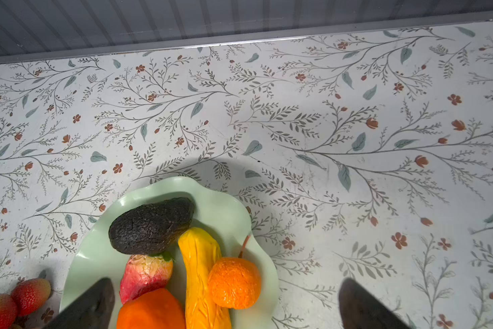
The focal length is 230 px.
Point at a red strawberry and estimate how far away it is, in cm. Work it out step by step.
Location: (31, 294)
Endpoints: (27, 280), (37, 308)
Size in pixels = √((37 − 27)² + (308 − 280)²) = 30 px
Real size ≈ 3.6 cm
Distance = focal length × real size / size in pixels = 230 × 3.6 / 30 = 27.6 cm
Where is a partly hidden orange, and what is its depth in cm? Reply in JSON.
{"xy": [150, 327], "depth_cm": 21.3}
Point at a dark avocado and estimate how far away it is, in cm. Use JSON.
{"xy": [143, 231], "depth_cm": 23.0}
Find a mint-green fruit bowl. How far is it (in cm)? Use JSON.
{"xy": [222, 216], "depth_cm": 25.9}
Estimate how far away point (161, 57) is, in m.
0.439
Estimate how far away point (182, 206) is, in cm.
25.5
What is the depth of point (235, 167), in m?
0.331
